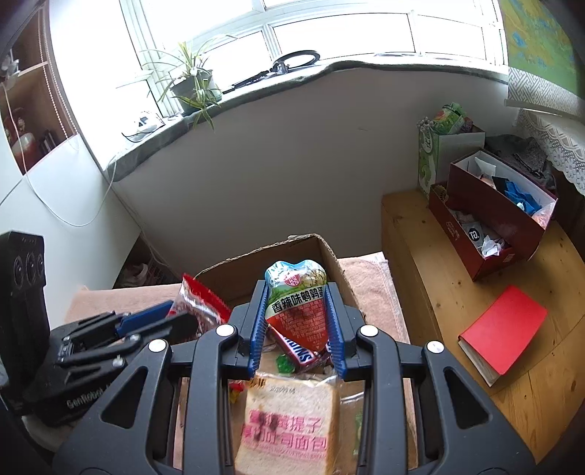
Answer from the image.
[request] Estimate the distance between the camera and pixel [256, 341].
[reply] 7.6 cm.
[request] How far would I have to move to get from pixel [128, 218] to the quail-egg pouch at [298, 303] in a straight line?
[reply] 95.4 cm.
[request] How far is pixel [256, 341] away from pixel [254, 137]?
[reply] 61.1 cm.
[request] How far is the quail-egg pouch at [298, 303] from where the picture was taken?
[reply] 10.7 cm.
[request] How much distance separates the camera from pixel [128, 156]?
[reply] 59.2 cm.
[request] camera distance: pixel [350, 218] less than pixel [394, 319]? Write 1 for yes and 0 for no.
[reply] 0
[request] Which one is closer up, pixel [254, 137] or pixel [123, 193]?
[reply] Pixel [254, 137].
